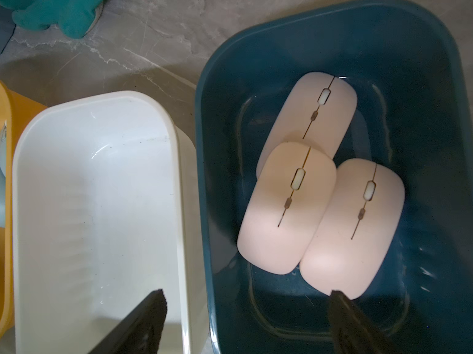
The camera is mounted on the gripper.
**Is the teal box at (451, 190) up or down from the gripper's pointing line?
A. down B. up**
B.

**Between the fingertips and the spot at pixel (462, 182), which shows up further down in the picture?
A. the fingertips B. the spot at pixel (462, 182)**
A.

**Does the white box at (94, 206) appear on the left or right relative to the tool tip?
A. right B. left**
B.

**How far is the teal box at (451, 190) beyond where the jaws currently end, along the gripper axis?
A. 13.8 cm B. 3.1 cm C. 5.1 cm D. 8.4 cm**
C.

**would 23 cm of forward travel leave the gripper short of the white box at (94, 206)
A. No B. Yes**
A.

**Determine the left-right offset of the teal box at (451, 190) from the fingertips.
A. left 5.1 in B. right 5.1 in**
B.

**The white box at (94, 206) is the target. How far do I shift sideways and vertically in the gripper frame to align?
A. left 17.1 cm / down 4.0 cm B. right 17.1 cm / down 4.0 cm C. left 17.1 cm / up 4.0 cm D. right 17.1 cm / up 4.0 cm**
A.

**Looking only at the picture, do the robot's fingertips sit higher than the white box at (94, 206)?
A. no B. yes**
A.

